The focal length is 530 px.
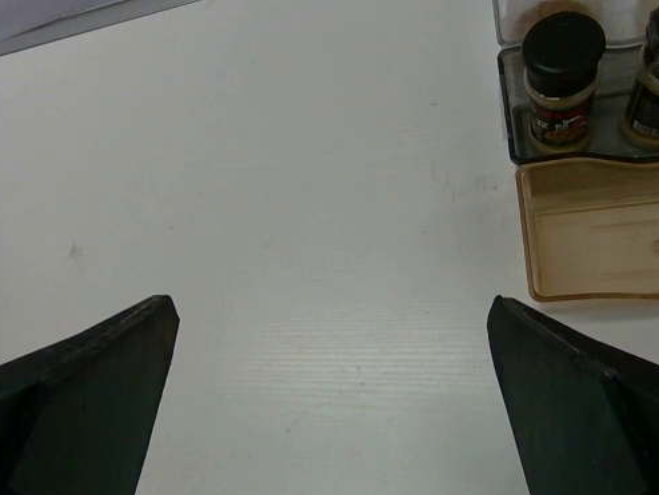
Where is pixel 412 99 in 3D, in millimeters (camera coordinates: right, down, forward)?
(65, -116, 410)

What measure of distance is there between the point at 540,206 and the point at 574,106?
75 mm

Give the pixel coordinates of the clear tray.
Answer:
(510, 100)

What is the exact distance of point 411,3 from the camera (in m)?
0.434

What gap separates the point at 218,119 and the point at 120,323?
0.383 metres

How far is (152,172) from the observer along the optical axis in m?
0.484

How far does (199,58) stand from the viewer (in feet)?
1.650

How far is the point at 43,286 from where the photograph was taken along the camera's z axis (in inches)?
19.49

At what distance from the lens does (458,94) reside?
39.8cm

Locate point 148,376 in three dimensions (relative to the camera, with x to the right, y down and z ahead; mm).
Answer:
(-44, 32, 129)

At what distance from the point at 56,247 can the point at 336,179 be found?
0.942 feet

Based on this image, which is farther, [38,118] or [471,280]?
[38,118]

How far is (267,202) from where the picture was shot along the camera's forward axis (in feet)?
1.416

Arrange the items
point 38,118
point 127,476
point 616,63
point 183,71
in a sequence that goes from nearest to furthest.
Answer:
point 127,476 → point 616,63 → point 183,71 → point 38,118

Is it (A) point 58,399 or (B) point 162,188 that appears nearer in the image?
(A) point 58,399

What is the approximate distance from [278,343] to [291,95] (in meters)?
0.211

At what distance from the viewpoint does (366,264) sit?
0.388m

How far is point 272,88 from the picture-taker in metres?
0.461
